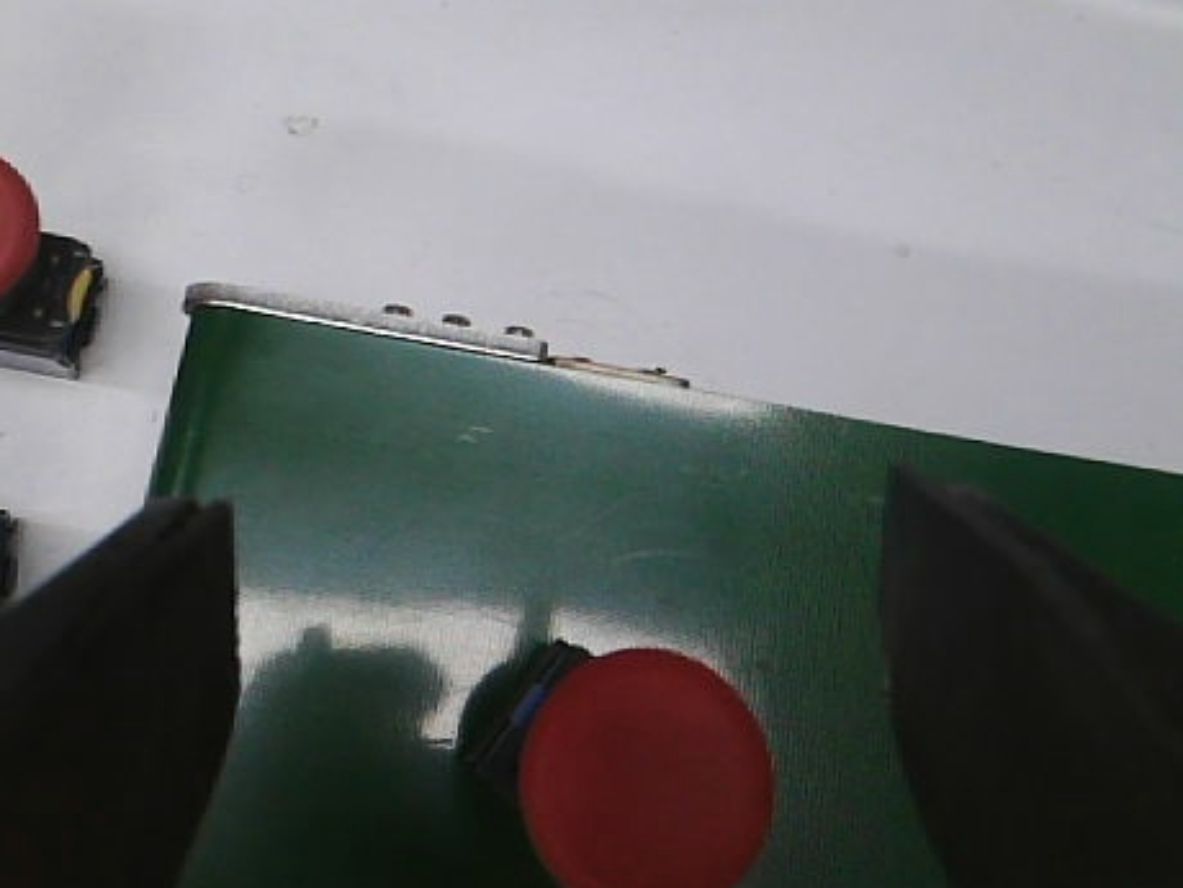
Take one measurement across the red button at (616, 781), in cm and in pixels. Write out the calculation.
True size: about 3.5 cm
Opposite edges: (534, 848), (734, 687)
Size in pixels = sqrt((734 - 534)^2 + (848 - 687)^2) = 257 px
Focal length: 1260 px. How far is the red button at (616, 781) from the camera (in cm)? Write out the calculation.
Distance = focal length * true size / size in pixels = 1260 * 3.5 / 257 = 17.2 cm
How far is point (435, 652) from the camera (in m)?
0.260
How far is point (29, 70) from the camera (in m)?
0.354
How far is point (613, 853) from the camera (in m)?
0.170
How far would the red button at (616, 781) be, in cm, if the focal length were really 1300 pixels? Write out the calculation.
Distance = focal length * true size / size in pixels = 1300 * 3.5 / 257 = 17.7 cm
